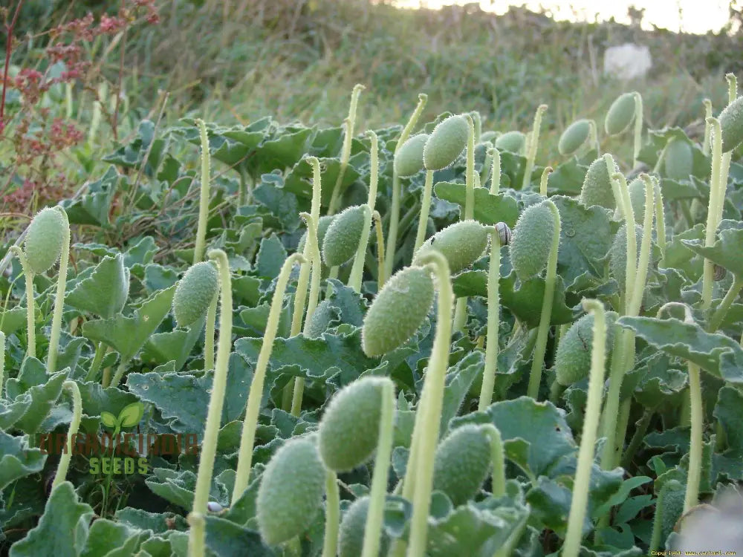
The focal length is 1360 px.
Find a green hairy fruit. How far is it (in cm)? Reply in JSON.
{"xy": [290, 491], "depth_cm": 53.1}
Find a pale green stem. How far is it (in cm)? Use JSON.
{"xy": [261, 378], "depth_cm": 59.1}
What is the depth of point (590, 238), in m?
0.80
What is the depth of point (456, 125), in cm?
78.1
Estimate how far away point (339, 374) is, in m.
0.76
